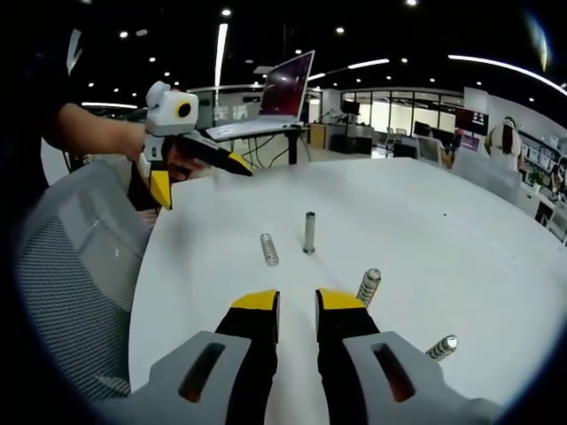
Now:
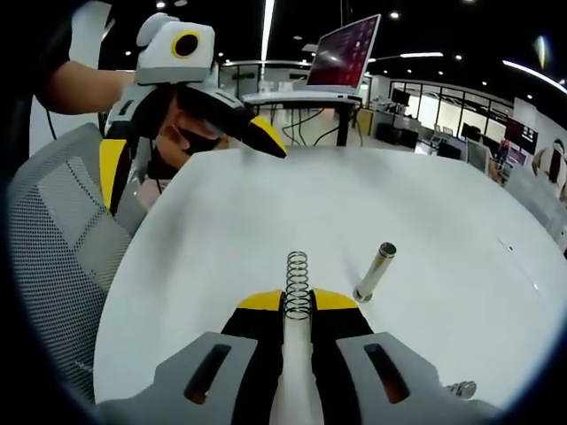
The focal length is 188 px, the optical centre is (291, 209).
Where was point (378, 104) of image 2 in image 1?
[330, 117]
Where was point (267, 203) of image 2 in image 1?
[240, 213]
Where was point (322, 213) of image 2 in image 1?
[279, 214]
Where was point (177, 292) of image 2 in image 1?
[192, 272]
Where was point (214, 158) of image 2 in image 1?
[191, 187]
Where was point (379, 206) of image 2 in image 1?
[321, 204]
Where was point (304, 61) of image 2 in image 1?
[256, 83]
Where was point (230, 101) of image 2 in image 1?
[213, 145]
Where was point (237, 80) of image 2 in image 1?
hidden
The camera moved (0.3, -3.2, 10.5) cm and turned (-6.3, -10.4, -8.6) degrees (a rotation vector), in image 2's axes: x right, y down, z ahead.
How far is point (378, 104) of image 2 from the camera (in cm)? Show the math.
Match in image 1: (330, 117)
Lens distortion: too large to triangulate
Depth ≈ 426.9 cm
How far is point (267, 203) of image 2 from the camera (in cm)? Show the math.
Match in image 1: (240, 213)
Lens distortion: small
With the camera's turn undone = (240, 213) rotated by (6.3, 10.4, 8.6) degrees = (277, 188)
Shift in y = 188 - 203 = -15 px
Pixels from centre = 188 - 209 = -21 px
Depth = (focal length * move down - pixels from centre * move ahead) / shift = (188 * (-3.2) - (-21) * 10.5) / (-15) = (-601.6 - (-220.5)) / (-15) = -381.1 / (-15) = 25.4 cm
